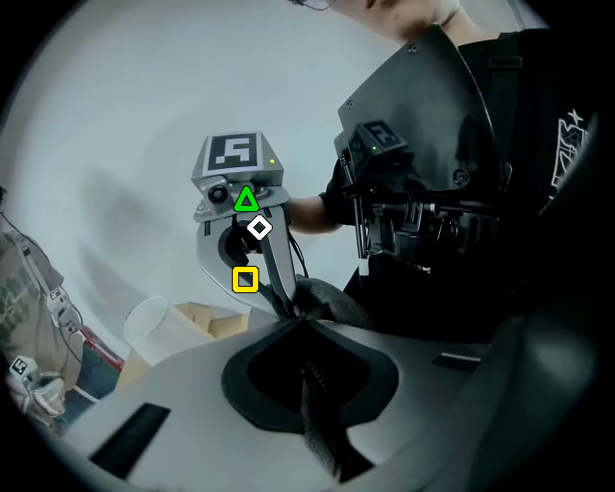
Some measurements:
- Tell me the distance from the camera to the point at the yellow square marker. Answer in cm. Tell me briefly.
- Somewhere near 10 cm.
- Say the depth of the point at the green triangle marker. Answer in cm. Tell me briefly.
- I'd estimate 12 cm.
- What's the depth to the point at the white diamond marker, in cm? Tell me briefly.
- Roughly 11 cm.
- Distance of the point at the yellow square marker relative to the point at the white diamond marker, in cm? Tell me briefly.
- 4 cm or so.
